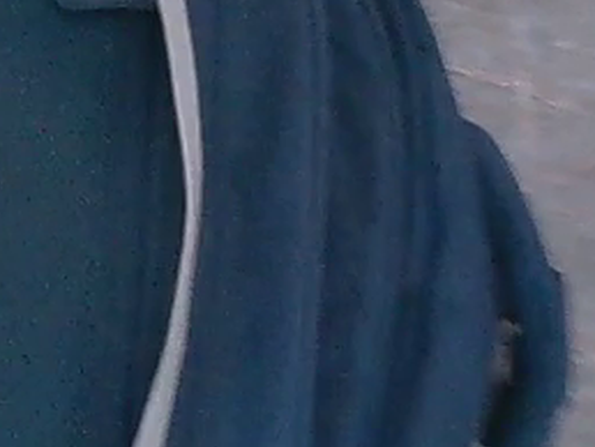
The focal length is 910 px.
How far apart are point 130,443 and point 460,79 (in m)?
0.219

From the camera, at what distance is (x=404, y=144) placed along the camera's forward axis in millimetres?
284

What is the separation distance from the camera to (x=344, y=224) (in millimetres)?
273

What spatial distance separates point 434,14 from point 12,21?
0.196 m

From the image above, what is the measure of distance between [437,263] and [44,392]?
119mm

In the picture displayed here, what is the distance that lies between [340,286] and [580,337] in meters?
0.150

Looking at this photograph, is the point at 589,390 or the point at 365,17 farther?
the point at 589,390

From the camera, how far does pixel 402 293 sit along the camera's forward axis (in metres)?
0.274

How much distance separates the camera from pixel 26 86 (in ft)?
0.810

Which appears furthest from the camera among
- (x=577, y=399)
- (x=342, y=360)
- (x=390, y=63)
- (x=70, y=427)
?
(x=577, y=399)

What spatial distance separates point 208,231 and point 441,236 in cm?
7.2

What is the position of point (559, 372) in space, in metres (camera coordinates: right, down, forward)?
(0.083, 0.047, 0.285)

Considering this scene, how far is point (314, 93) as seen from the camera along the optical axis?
269 mm

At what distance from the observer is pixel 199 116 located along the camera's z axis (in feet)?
0.828

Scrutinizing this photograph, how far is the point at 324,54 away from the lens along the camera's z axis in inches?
10.79

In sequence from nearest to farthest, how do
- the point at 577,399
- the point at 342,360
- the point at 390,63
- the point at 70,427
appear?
the point at 70,427
the point at 342,360
the point at 390,63
the point at 577,399

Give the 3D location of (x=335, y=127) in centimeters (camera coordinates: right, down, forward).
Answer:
(1.2, -2.9, 27.7)

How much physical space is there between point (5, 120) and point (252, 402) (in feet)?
0.330

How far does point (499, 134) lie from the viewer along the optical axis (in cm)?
38.4

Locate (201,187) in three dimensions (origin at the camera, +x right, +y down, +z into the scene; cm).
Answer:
(-2.6, -1.0, 25.0)

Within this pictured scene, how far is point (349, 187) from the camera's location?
0.275 meters

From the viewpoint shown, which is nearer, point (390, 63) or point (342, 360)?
point (342, 360)

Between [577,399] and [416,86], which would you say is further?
[577,399]
